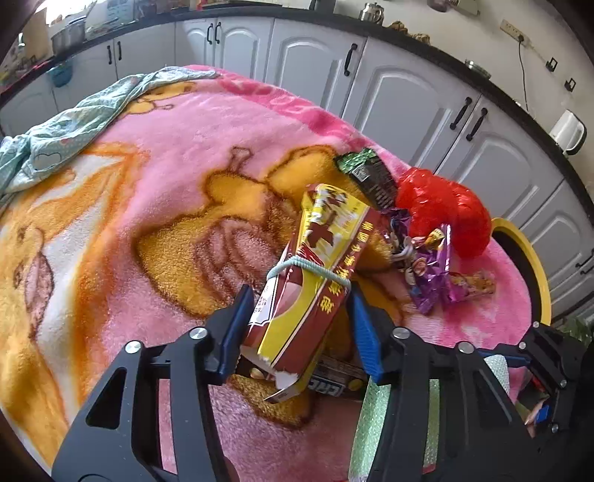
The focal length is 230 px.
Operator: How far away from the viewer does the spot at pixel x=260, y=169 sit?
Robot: 19.6cm.
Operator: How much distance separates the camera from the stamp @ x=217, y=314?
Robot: Not in view.
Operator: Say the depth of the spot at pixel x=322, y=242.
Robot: 11.5cm.
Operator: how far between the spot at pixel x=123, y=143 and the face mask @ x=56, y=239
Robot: Not in frame.
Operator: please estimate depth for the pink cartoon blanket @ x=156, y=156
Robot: 18.6cm.
